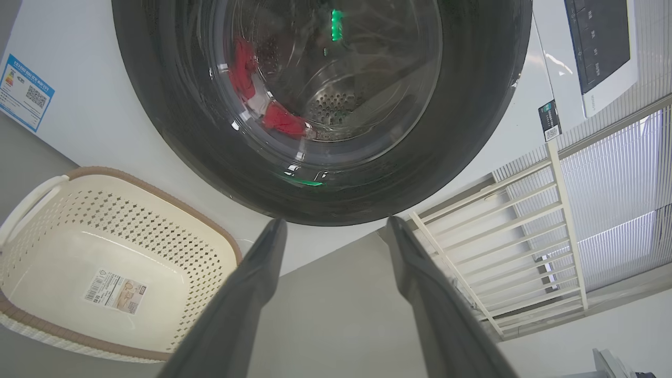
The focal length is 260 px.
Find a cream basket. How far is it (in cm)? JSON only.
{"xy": [96, 226], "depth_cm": 42.5}
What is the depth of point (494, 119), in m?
0.325
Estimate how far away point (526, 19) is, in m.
0.262
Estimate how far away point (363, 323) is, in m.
1.024
